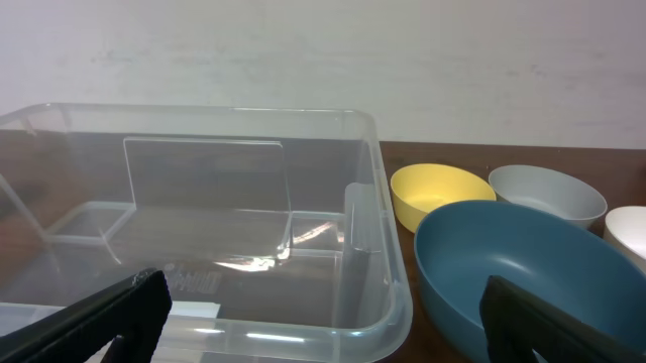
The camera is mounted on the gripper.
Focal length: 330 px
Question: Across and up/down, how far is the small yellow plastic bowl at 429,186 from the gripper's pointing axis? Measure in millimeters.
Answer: Go 149 mm to the right and 124 mm down.

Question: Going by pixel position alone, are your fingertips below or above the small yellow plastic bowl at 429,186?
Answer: The fingertips appear below the small yellow plastic bowl at 429,186 in the picture.

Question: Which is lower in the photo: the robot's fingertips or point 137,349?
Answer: Point 137,349 is lower in the photo.

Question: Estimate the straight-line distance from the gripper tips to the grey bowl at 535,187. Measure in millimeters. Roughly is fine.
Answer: It measures 450 mm.

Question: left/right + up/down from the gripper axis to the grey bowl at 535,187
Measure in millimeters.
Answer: In the end effector's frame, pointing the fingers straight at the grey bowl at 535,187 calls for a shift of 288 mm to the right and 119 mm down.

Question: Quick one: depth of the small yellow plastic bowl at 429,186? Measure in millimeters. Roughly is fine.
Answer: Roughly 453 mm.

